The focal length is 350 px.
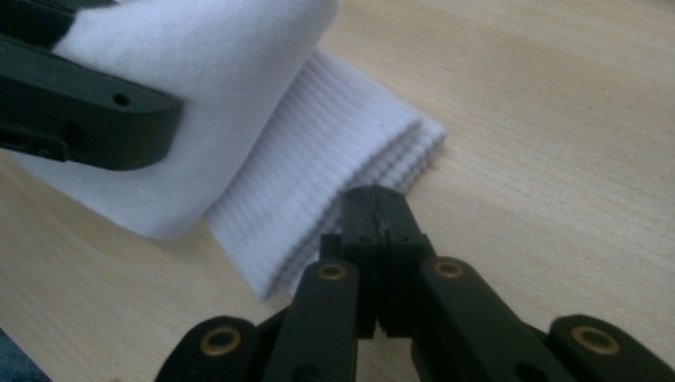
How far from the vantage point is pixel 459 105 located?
0.381 feet

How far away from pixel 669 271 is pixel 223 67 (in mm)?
131

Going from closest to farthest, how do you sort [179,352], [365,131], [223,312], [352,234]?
1. [179,352]
2. [352,234]
3. [365,131]
4. [223,312]

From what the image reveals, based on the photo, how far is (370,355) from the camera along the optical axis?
106 mm

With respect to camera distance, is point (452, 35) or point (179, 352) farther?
point (452, 35)

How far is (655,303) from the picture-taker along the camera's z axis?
0.308 ft

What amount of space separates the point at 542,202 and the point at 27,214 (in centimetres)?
20.2

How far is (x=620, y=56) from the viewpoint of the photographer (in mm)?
108

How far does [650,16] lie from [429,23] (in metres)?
0.067

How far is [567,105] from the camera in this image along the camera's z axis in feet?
0.356

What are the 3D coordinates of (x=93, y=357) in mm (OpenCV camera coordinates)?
(-92, 63, 129)

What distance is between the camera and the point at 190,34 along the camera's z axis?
8.1cm

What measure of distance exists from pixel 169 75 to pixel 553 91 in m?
0.113

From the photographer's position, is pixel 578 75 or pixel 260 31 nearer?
pixel 260 31

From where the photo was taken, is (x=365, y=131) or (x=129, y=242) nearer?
(x=365, y=131)

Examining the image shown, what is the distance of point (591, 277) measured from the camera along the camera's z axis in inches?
3.87

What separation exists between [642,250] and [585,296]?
20 millimetres

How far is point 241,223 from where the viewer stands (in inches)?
4.03

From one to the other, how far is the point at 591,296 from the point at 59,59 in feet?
0.464

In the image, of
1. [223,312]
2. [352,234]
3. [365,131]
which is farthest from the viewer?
[223,312]

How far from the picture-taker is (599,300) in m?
0.097

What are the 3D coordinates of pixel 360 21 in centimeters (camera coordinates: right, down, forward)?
(0.9, -6.4, 13.0)

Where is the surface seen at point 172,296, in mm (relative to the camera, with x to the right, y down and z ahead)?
(-60, 39, 126)
